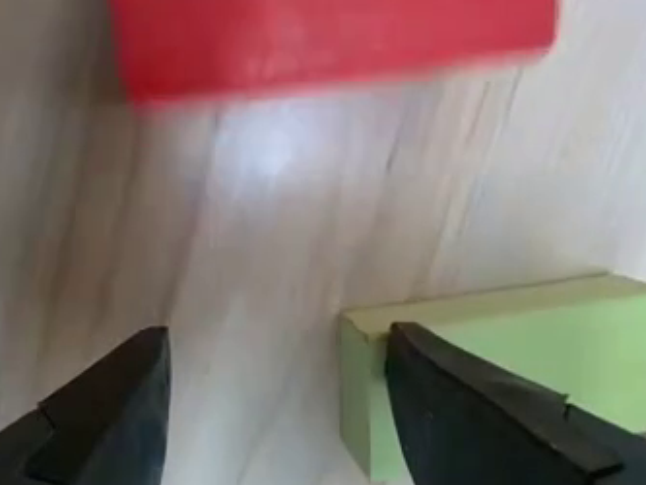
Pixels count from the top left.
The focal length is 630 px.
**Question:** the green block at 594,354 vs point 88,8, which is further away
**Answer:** green block at 594,354

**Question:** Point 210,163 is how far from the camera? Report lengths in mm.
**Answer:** 99

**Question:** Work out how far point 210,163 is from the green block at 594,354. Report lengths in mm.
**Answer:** 73

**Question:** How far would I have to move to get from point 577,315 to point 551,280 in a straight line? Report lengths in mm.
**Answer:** 10

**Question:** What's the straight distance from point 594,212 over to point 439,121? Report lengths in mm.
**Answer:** 35

